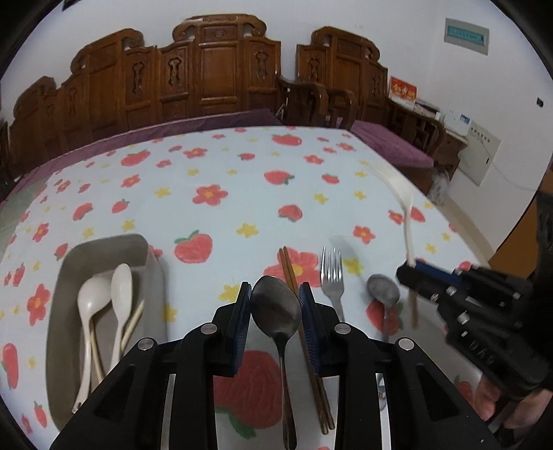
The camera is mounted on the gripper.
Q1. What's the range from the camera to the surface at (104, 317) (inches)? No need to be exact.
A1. 6 in

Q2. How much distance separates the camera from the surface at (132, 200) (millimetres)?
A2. 300 mm

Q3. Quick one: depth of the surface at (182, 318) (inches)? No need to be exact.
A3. 7 in

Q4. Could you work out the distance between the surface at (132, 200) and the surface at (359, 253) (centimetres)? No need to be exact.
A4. 37 cm

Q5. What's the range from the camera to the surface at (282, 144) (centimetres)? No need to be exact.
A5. 48 cm

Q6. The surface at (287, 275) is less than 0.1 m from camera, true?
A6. nope

